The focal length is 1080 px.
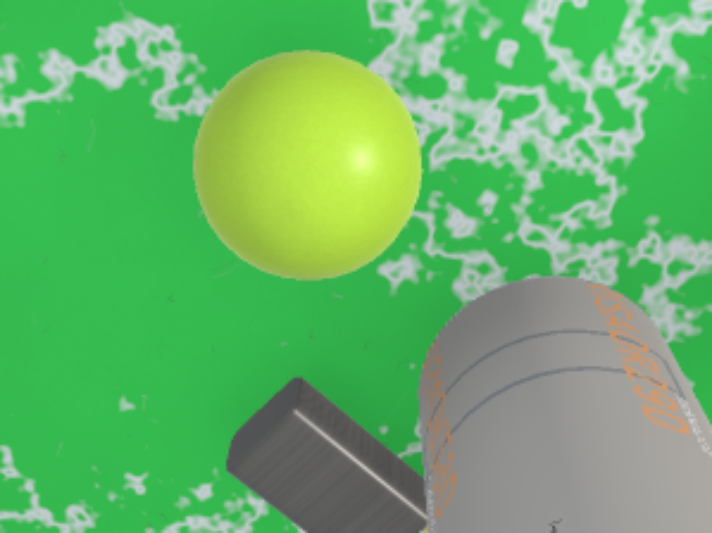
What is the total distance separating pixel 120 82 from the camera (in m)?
0.206

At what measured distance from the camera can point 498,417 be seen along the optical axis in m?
0.175

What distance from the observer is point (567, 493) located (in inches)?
5.90

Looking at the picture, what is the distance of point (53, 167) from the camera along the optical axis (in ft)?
0.697

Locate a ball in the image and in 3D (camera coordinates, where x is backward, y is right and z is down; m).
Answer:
(308, 165), at (-0.171, -0.007, -0.016)

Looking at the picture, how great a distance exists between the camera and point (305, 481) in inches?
8.71

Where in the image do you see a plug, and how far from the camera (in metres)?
(332, 481), 0.221 metres

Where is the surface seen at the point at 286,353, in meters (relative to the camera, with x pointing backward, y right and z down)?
(-0.228, -0.014, 0.018)

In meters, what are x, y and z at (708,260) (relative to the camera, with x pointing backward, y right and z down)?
(-0.218, 0.071, -0.001)

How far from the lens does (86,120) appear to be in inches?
8.21

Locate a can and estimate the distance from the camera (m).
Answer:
[560,493], 0.150 m

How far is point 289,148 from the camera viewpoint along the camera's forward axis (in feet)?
0.561

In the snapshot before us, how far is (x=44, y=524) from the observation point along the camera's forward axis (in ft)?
0.806
